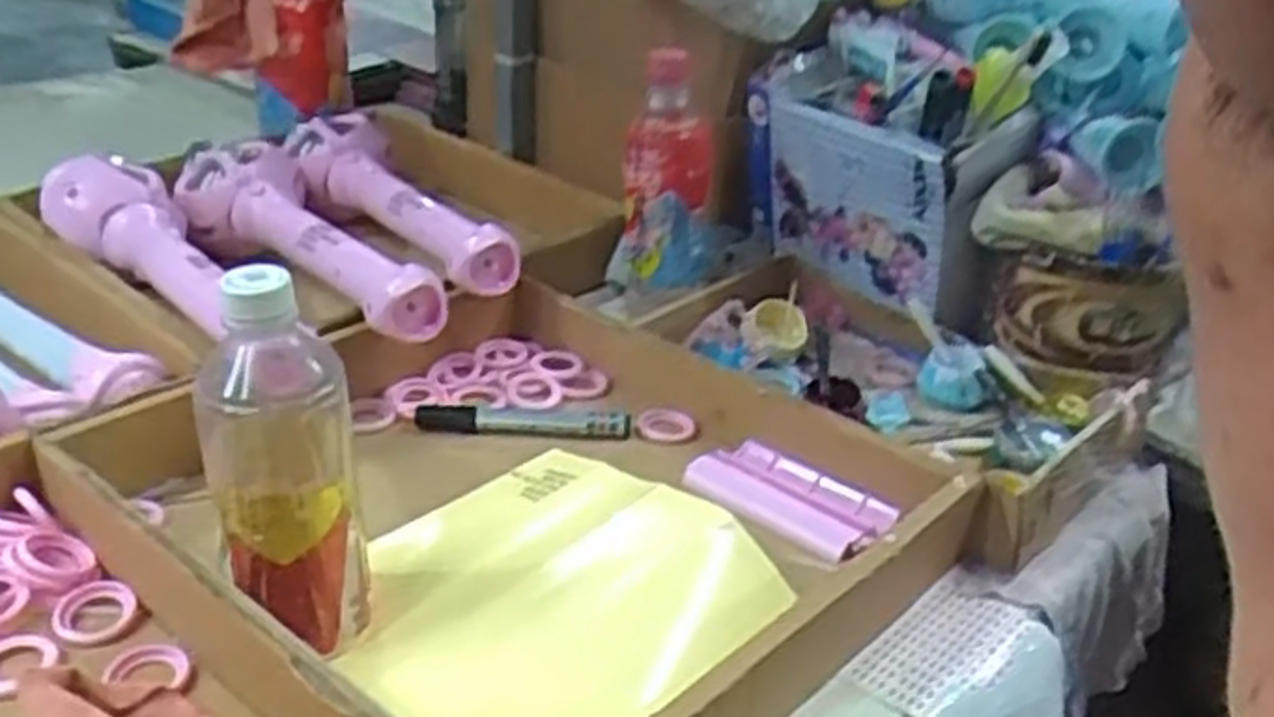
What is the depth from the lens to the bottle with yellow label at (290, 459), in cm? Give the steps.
Edge pixels: (274, 264), (317, 652)
True size across the view ≈ 17.5 cm
Apparent size = √((317 − 274)² + (652 − 264)²) = 390 px
Focal length ≈ 1170 px
Distance = focal length × true size ÷ apparent size = 1170 × 17.5 ÷ 390 = 52.5 cm
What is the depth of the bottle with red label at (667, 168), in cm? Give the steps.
Edge pixels: (687, 50), (654, 289)
True size across the view ≈ 17.6 cm
Apparent size = √((687 − 654)² + (289 − 50)²) = 241 px
Distance = focal length × true size ÷ apparent size = 1170 × 17.6 ÷ 241 = 85.4 cm
